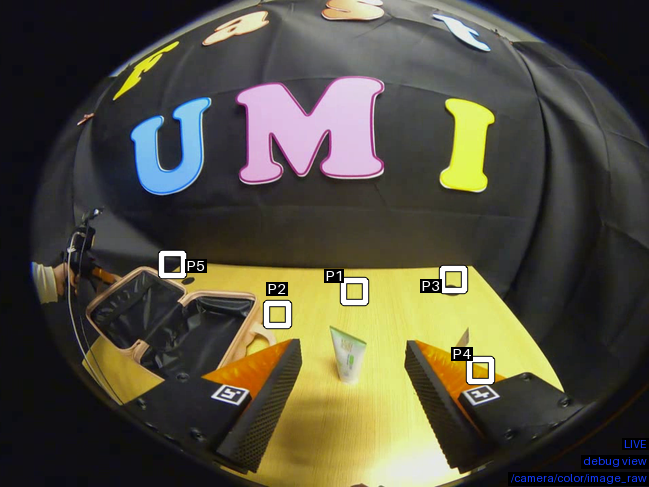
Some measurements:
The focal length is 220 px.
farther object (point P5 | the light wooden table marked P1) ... point P5
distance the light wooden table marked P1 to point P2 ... 21.9 cm
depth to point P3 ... 56.7 cm
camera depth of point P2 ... 50.1 cm
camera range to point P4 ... 7.4 cm
